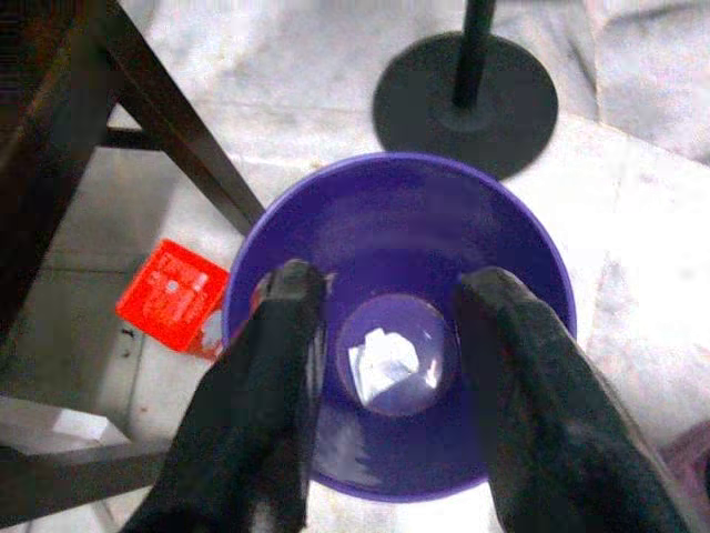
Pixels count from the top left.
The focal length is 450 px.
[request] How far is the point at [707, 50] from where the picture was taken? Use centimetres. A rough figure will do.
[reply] 71
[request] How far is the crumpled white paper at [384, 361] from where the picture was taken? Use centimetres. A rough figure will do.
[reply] 59
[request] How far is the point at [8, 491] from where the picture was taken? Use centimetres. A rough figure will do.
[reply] 33
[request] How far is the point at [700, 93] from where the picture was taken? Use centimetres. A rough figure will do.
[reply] 69
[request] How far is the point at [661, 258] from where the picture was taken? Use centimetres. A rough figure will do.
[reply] 63
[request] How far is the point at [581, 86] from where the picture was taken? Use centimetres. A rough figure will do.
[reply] 71
